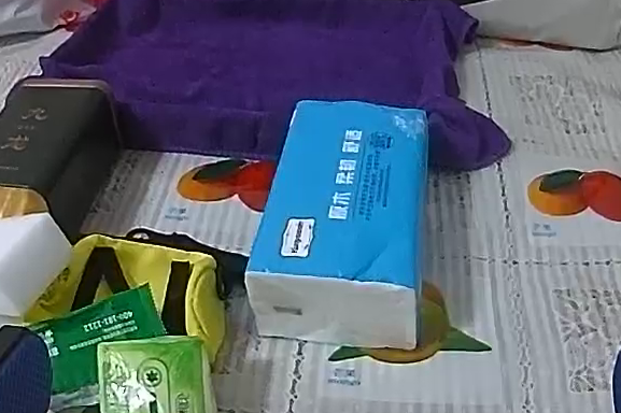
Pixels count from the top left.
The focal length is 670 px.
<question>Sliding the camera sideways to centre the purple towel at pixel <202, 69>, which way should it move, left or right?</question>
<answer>left</answer>
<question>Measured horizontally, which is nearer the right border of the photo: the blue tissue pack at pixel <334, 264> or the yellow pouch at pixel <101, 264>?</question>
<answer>the blue tissue pack</answer>
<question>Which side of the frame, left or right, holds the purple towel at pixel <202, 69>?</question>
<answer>left</answer>
